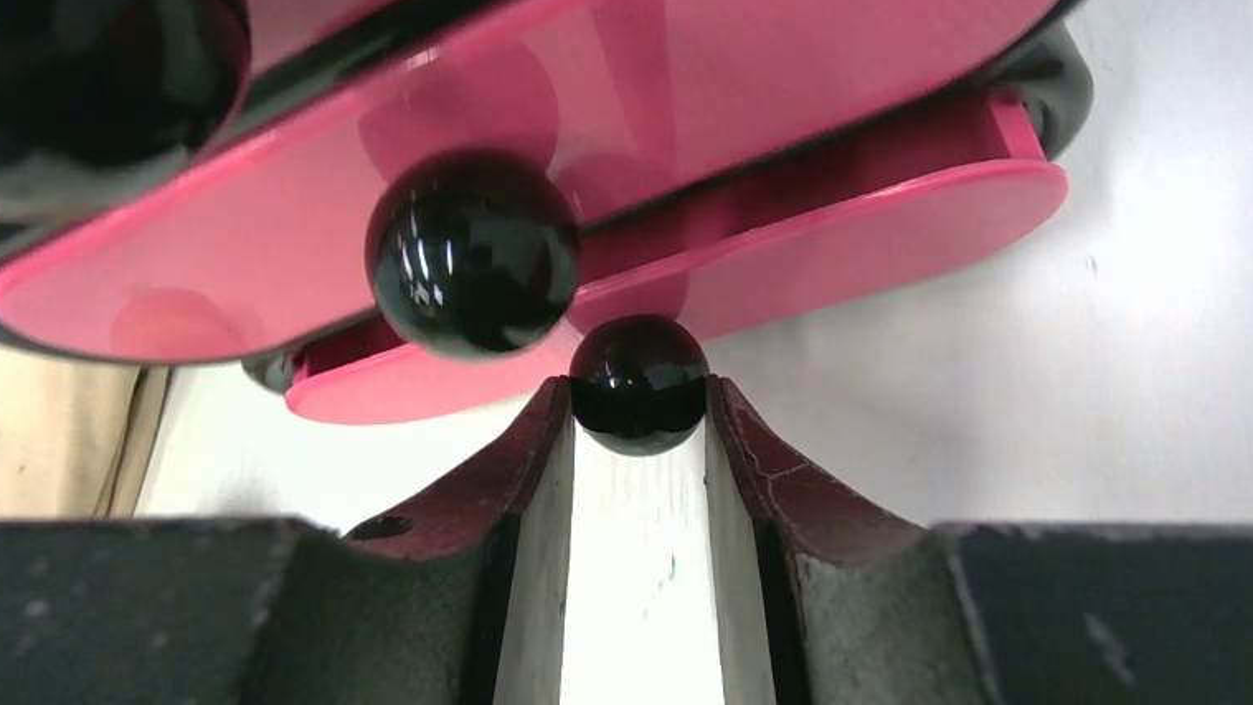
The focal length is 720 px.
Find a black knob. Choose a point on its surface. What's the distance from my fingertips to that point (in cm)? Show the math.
Where the fingertips would meet: pixel (639, 391), depth ≈ 15.0 cm
Black knob: pixel (638, 370), depth ≈ 13.0 cm
Ahead = object depth - fingertip depth = 13.0 - 15.0 = -2.0 cm
Right of the fingertips ≈ 0.0 cm
Down from the fingertips ≈ -0.6 cm
Distance = √(ahead² + right² + down²) = √((-2.0)² + 0.0² + (-0.6)²) = 2.1 cm
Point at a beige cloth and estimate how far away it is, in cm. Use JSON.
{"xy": [55, 420], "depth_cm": 24.6}
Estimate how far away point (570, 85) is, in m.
0.089
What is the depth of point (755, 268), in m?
0.135
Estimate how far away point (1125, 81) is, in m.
0.162
